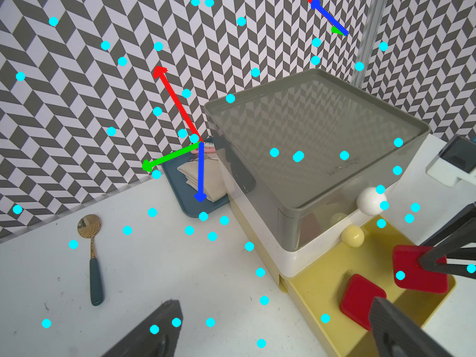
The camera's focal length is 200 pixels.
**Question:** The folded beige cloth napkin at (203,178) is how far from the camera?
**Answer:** About 44 cm

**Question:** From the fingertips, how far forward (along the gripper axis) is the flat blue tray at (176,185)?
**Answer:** About 36 cm

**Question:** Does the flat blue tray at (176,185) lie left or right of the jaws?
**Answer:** Left

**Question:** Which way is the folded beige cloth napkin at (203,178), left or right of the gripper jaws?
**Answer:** Left

